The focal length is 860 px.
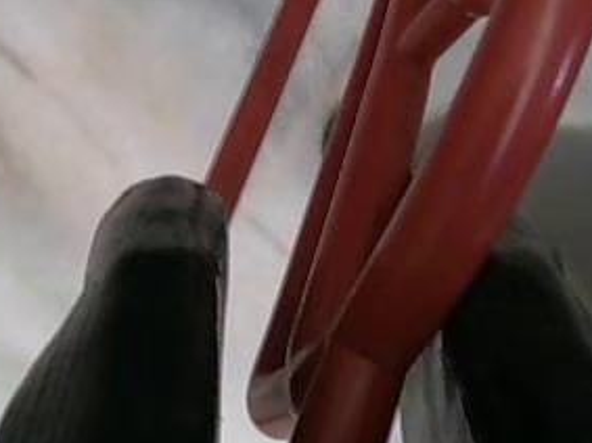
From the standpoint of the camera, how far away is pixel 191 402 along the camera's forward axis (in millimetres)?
62

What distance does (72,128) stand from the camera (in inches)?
23.62

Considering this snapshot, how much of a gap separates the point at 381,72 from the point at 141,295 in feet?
0.16

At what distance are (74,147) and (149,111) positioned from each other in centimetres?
6.0

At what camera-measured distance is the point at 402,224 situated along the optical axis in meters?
0.07

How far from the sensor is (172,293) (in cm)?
6.8

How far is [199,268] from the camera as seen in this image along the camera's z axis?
7.2 cm

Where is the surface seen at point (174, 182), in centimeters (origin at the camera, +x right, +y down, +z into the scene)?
(-1.2, -0.4, 8.7)

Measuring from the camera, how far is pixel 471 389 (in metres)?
0.07

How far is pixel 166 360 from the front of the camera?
0.06 meters

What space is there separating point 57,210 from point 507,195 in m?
0.58

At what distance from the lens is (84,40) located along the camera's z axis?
588 mm

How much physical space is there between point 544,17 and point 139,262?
1.46 inches

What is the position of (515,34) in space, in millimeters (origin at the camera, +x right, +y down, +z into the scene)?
(16, -14, 62)

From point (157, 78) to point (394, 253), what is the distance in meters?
0.55

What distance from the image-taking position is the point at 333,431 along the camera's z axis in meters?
0.07

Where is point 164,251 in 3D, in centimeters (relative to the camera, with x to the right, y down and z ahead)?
(-1.1, 0.3, 7.3)
